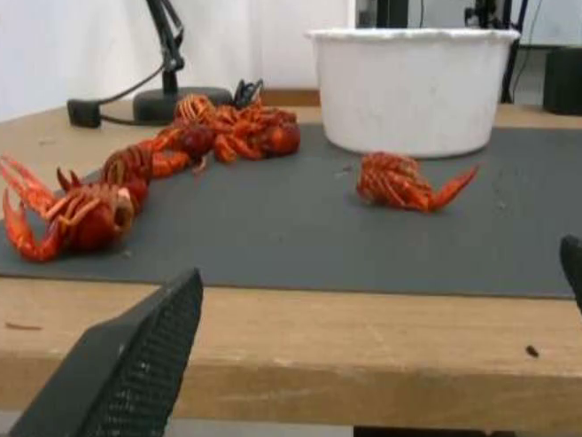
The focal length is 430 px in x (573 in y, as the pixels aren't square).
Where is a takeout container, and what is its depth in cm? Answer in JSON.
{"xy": [415, 93], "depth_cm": 39.0}
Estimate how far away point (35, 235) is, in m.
0.260
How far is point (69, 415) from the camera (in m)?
0.070
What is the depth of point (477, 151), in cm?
45.0
